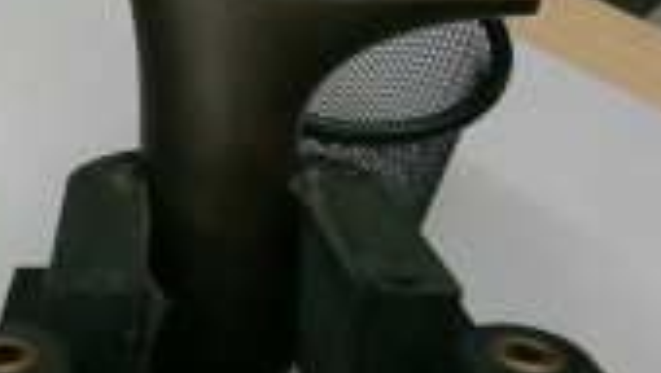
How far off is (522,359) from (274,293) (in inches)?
1.11

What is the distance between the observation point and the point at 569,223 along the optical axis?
13.23 inches

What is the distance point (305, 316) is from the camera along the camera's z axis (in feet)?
0.299

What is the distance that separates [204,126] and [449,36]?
177mm

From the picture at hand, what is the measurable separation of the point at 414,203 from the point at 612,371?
3.96 inches

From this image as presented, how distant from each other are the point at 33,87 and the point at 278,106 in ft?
0.880

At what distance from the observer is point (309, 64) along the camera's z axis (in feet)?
0.295

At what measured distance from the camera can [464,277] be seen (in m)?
0.307

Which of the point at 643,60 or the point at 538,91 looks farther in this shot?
the point at 643,60

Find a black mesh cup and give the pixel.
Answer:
(414, 106)

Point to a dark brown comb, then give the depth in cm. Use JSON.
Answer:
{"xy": [239, 60], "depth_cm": 8.8}

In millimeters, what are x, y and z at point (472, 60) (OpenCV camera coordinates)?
(37, -35, 245)

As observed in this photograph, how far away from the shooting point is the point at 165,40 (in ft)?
0.290

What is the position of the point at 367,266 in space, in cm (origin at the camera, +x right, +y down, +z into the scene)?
(0.3, 0.7, 7.8)

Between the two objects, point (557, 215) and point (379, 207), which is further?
point (557, 215)

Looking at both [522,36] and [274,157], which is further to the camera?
[522,36]

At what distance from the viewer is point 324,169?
0.098m

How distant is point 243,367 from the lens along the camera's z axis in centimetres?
9.2

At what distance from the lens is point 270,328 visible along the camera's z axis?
0.305 feet
